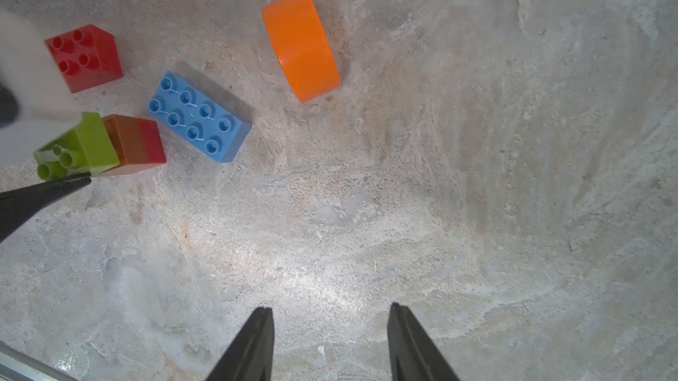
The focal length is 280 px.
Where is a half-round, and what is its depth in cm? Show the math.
Pixel: (300, 44)
Opposite edges: (276, 55), (326, 36)
Apparent size = √((326 − 276)² + (55 − 36)²) = 53 px
Real size ≈ 3.2 cm
Depth = focal length × real size / apparent size = 280 × 3.2 / 53 = 16.9 cm
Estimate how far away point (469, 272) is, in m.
0.199
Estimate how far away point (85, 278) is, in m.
0.228
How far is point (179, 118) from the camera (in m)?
0.192
